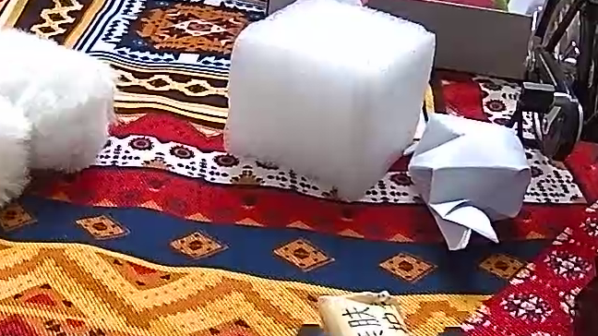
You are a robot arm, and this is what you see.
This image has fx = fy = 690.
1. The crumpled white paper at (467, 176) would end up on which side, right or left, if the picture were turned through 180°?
left
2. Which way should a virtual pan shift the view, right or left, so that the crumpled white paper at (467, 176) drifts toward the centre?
right
